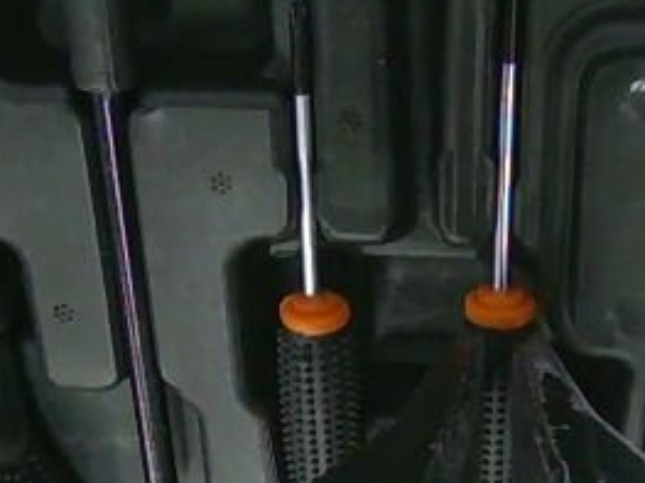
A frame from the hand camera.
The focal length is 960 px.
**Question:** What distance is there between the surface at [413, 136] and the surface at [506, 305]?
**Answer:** approx 3.0cm

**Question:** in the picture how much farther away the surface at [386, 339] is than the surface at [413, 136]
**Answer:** My estimate is 2.4cm.

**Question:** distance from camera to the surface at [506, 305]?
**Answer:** Around 14.5cm.

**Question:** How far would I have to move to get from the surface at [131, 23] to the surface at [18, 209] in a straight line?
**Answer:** About 3.5cm, straight-line.

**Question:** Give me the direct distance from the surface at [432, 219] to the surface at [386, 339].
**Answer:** ~2.7cm

